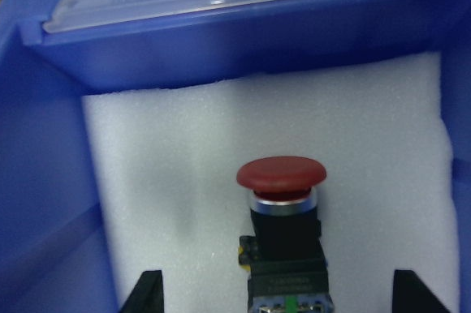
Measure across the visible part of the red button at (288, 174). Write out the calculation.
Actual size ≈ 4.1 cm
Opposite edges: (237, 176), (325, 174)
Size in pixels = √((325 − 237)² + (176 − 174)²) = 88 px
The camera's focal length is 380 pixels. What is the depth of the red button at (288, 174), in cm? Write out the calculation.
Distance from the camera = focal length × actual size ÷ size in pixels = 380 × 4.1 ÷ 88 = 17.7 cm
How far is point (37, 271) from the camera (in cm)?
15.2
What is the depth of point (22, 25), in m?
0.149
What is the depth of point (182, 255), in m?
0.199
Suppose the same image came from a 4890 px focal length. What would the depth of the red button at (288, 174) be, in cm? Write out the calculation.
Distance from the camera = focal length × actual size ÷ size in pixels = 4890 × 4.1 ÷ 88 = 227.8 cm
